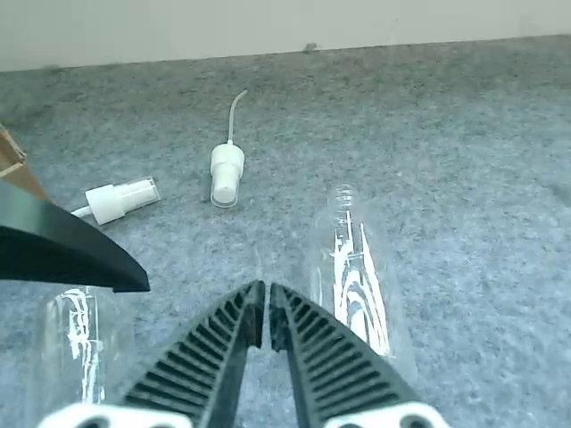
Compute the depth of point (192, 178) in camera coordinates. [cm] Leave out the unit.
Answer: 28.4
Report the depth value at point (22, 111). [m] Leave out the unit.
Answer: 0.367
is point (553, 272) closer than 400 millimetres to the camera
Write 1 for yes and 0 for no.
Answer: 1
